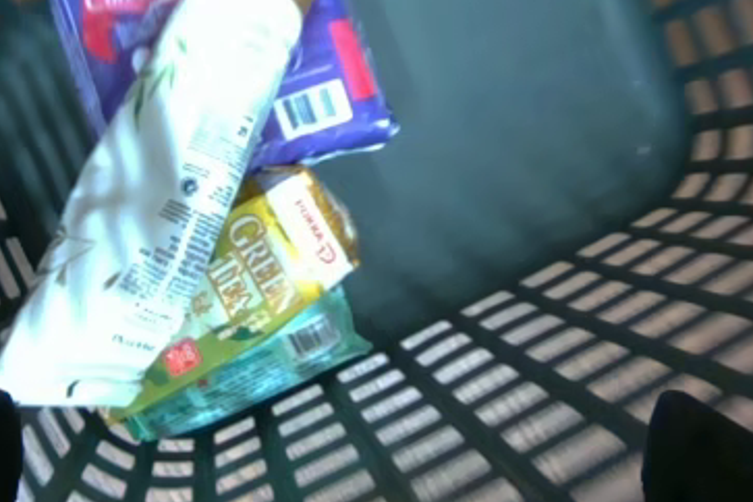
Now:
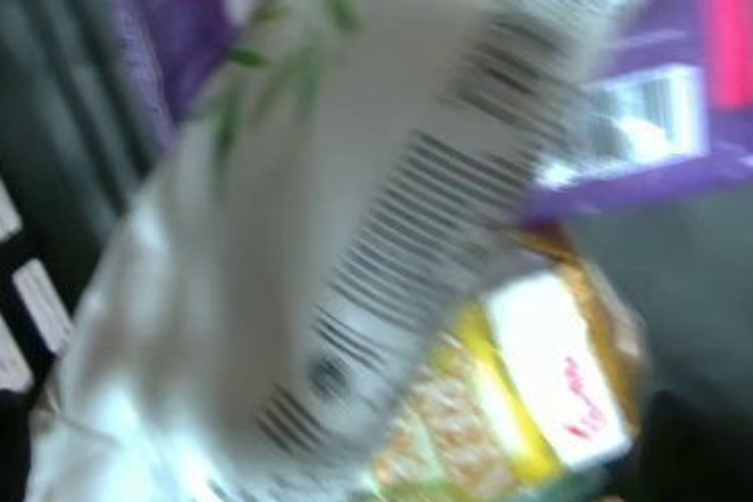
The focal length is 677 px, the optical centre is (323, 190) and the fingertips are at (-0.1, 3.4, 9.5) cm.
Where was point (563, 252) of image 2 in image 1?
[300, 168]
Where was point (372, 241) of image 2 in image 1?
[203, 128]
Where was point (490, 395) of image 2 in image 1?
[278, 245]
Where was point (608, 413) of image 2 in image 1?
[337, 248]
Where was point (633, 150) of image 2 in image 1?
[320, 119]
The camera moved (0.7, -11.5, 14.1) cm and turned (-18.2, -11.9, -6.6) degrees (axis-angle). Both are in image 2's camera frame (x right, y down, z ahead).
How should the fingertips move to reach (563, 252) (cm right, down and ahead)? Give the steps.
In image 1: (300, 168)
Lens distortion: small
Without the rotation = (300, 168) rotated by (18.2, 11.9, 6.6) degrees = (462, -54)
Parallax in y = -54 − 252 = -306 px
Pixels from centre = -54 − 190 = -244 px
Depth = (focal length × move down − pixels from centre × move ahead) / parallax = (677 × (-11.5) − (-244) × 14.1) / (-306) = (-7785.5 − (-3440.4)) / (-306) = -4345.1 / (-306) = 14.2 cm
Right of the camera = (x − centre x) × depth / focal length = (563 − 323) × 14.2 / 677 = 5.0 cm
Down from the camera = (y − centre y) × depth / focal length = (252 − 190) × 14.2 / 677 = 1.3 cm
Offset = (right, down, depth) − fingertips = (5.0, 1.3, 14.2) − (-0.1, 3.4, 9.5) = (5.1, -2.1, 4.7) cm
Between the fingers? no
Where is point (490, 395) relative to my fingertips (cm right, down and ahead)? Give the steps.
In image 1: (278, 245)
Lens distortion: small
Without the rotation = (278, 245) rotated by (18.2, 11.9, 6.6) degrees = (427, 29)
Parallax in y = 29 − 395 = -366 px
Pixels from centre = 29 − 190 = -161 px
Depth = (focal length × move down − pixels from centre × move ahead) / parallax = (677 × (-11.5) − (-161) × 14.1) / (-366) = (-7785.5 − (-2270.1)) / (-366) = -5515.4 / (-366) = 15.1 cm
Right of the camera = (x − centre x) × depth / focal length = (490 − 323) × 15.1 / 677 = 3.7 cm
Down from the camera = (y − centre y) × depth / focal length = (395 − 190) × 15.1 / 677 = 4.6 cm
Offset = (right, down, depth) − fingertips = (3.7, 4.6, 15.1) − (-0.1, 3.4, 9.5) = (3.8, 1.2, 5.6) cm
Between the fingers? no
